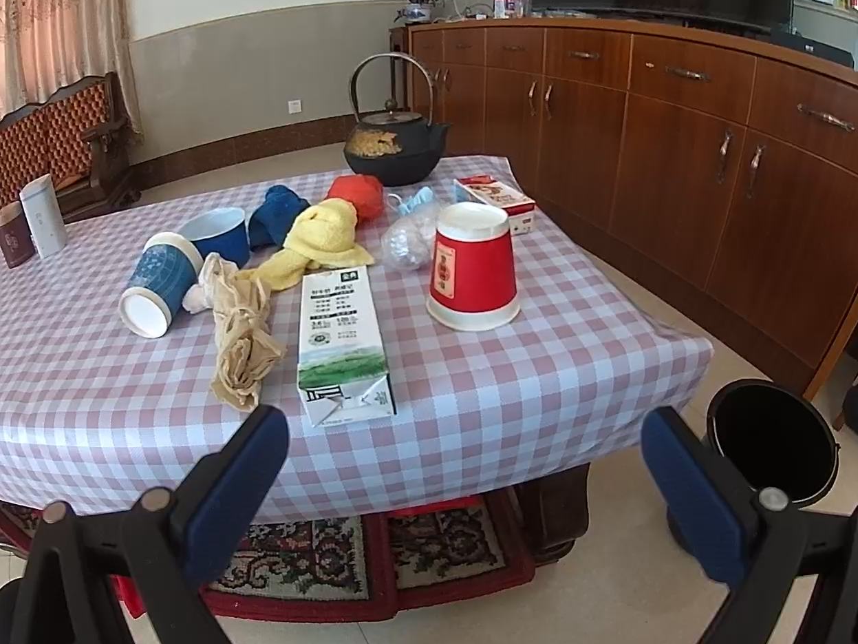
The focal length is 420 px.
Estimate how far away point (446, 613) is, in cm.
47.9
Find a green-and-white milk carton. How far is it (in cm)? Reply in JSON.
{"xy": [342, 343], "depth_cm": 24.8}
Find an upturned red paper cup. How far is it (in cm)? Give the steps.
Position in the image: (473, 267)
Opposite edges: (473, 202), (473, 331)
Size in the image = 331 - 202 = 129 px
Real size ≈ 9.7 cm
Distance from the camera = focal length × real size / size in the image = 420 × 9.7 / 129 = 31.6 cm
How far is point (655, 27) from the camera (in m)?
0.855
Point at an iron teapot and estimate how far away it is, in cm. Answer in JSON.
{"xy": [394, 143], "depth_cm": 53.6}
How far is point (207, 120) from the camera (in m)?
2.162
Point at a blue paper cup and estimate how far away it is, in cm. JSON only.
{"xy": [160, 281], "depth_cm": 29.8}
